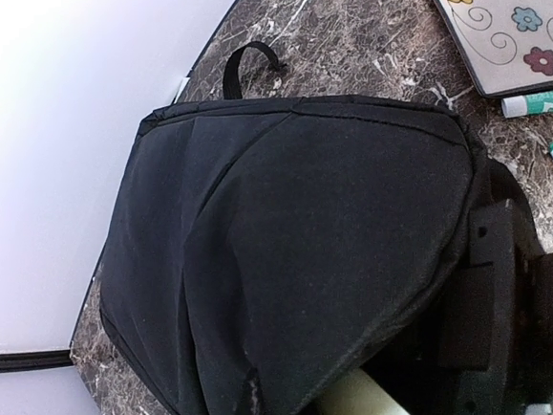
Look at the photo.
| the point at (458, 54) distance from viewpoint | 285 millimeters |
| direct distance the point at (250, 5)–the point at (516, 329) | 532 millimeters |
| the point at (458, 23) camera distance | 273 millimeters |
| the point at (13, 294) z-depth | 440 millimeters |
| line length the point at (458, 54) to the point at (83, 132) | 508 millimeters |
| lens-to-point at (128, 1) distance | 370 millimeters |
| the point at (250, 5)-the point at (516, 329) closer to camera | the point at (516, 329) |
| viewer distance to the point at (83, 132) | 427 millimeters |
